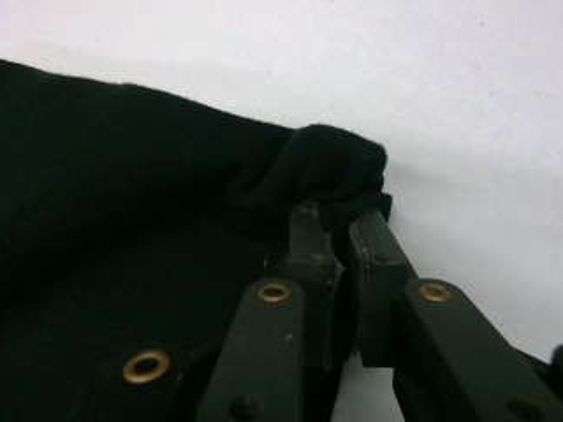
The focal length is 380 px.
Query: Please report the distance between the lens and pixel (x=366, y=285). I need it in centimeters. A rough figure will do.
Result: around 8 centimeters
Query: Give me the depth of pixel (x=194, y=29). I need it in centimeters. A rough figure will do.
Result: around 17 centimeters
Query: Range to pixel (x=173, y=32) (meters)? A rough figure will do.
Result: around 0.17 meters
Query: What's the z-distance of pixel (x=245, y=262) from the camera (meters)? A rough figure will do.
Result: around 0.11 meters
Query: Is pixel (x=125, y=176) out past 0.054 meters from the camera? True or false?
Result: true
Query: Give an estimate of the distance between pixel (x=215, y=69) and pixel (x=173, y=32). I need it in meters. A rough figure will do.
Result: around 0.03 meters
